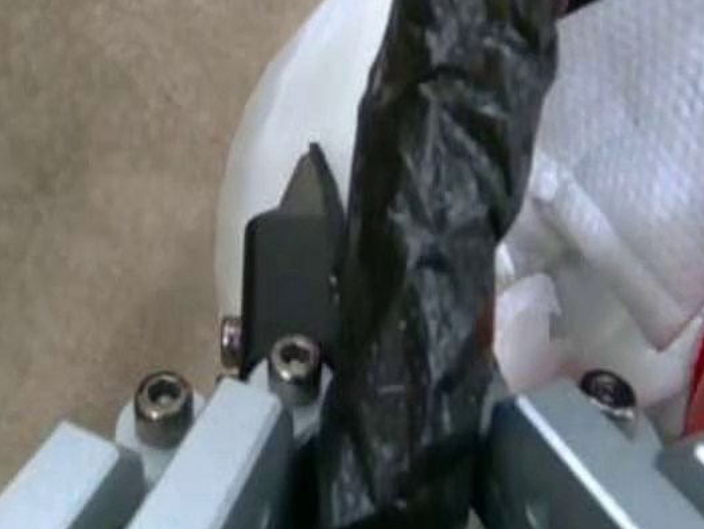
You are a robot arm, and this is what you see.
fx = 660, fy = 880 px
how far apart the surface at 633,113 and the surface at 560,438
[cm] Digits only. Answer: 9.9
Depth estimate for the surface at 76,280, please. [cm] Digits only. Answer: 43.8
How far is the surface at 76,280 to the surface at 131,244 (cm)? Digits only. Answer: 4.4
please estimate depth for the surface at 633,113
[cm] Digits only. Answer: 16.6
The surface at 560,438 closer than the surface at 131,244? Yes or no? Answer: Yes
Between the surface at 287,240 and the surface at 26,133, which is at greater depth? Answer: surface at 26,133
